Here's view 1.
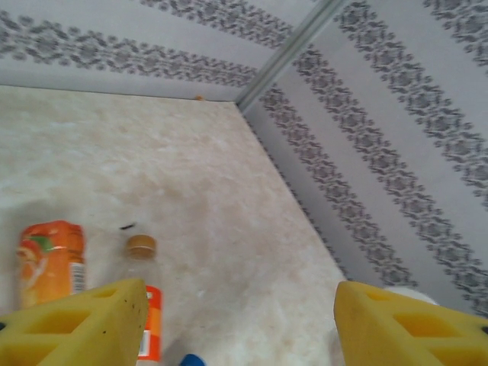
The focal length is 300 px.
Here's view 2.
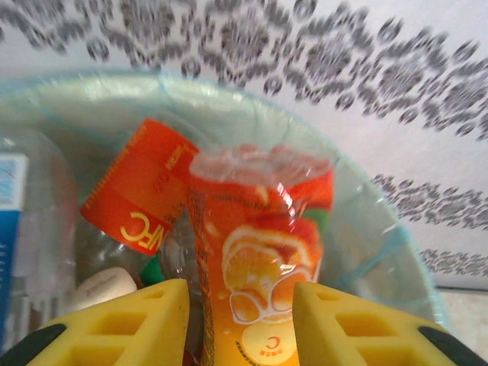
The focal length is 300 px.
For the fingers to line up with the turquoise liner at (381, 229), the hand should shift nine centimetres to the right.
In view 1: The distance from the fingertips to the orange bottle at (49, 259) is twenty-seven centimetres.
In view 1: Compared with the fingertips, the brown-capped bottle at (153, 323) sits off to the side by nine centimetres to the left.
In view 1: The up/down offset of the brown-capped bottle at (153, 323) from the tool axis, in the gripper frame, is twenty centimetres down.
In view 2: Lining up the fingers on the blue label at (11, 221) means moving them ten centimetres to the left and zero centimetres up.
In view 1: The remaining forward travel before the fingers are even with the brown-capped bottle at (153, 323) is fifteen centimetres.
